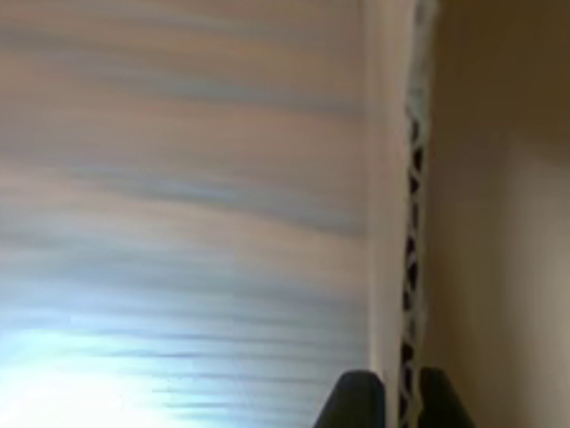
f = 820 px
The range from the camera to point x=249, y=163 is 0.205 metres.
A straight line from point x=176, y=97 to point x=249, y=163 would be 0.024 metres long.
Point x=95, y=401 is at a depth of 0.218 metres.
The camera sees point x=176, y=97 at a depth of 0.203 metres.
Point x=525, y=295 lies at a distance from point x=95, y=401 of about 0.111 metres.
